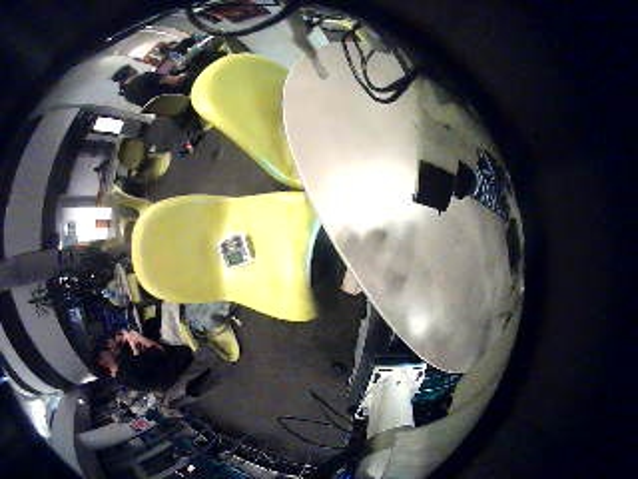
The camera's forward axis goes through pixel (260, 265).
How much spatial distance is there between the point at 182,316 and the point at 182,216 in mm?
949

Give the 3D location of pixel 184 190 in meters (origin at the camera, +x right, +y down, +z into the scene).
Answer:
(-0.899, -0.901, 1.558)

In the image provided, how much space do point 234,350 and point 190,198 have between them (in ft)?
4.260

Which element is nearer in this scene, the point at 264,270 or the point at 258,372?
the point at 264,270

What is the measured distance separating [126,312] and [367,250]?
1.515 metres

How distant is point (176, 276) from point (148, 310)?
2.131 m

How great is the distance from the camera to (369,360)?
264 millimetres

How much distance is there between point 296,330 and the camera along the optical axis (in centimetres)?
105.3

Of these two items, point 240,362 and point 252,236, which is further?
point 240,362

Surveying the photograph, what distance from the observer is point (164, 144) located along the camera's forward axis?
182.7 centimetres

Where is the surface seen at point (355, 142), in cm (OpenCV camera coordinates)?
(13.7, -17.6, 14.8)

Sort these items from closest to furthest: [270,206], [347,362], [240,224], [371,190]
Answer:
[371,190] < [270,206] < [240,224] < [347,362]

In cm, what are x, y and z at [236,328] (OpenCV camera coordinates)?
(-21.9, 59.2, 133.7)

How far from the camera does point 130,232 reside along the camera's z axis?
2.039m

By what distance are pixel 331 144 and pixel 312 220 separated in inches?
13.50

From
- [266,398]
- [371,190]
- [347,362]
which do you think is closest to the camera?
[371,190]

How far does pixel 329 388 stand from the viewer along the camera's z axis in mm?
941

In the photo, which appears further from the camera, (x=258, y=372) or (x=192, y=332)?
(x=258, y=372)

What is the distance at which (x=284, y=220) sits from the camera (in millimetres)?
548

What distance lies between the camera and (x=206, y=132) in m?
1.310

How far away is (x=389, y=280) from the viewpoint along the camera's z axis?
155 mm

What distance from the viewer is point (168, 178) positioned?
1751 mm

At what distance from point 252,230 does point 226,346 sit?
118.8cm
